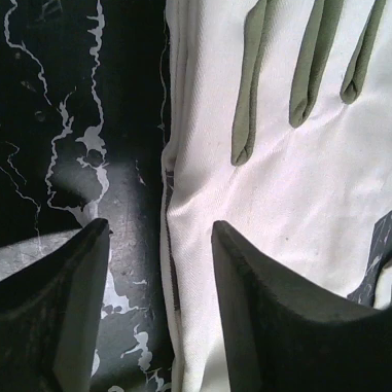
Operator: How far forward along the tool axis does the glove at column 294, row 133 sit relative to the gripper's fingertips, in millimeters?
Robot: 48 mm
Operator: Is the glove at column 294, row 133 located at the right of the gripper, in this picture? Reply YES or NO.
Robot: YES
